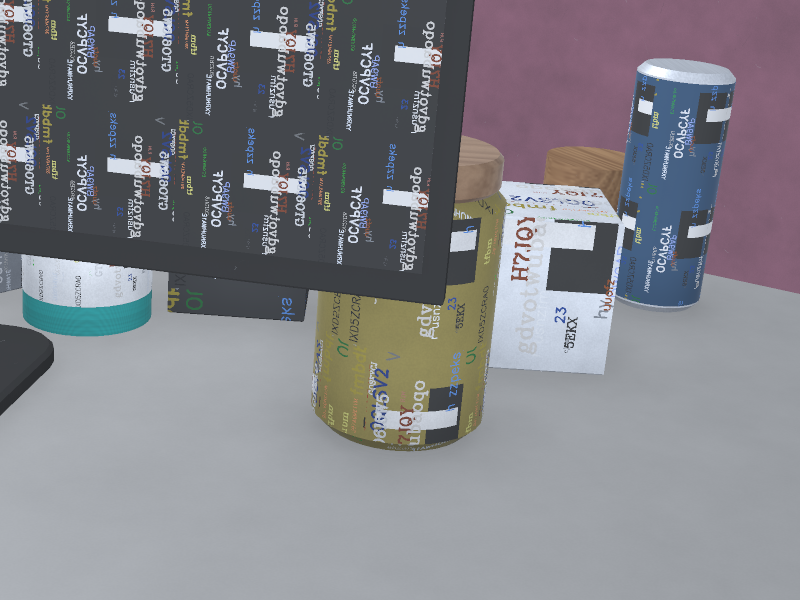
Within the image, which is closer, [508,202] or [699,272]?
[508,202]

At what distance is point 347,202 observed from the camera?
1.590 ft

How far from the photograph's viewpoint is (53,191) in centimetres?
49.9

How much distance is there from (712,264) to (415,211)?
0.753 meters

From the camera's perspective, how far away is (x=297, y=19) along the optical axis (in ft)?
1.527

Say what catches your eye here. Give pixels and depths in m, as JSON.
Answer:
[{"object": "can", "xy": [671, 181], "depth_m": 0.713}]

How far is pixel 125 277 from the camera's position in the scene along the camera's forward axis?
63.8cm

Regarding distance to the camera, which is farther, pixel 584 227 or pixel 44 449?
pixel 584 227

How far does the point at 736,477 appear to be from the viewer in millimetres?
552

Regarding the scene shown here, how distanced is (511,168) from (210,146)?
78.6 cm

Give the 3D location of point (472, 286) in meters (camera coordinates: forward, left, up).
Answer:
(0.528, -0.029, 0.005)

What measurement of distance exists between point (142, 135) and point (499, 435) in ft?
0.657

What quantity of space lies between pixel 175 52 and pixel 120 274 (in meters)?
0.185

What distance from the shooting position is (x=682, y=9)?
3.728ft

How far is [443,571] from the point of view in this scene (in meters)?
0.462

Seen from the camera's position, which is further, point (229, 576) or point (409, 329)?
point (409, 329)

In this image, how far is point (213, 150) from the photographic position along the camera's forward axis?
48.5 cm

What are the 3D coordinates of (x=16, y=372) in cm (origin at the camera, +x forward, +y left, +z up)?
(56.8, 16.4, -3.1)
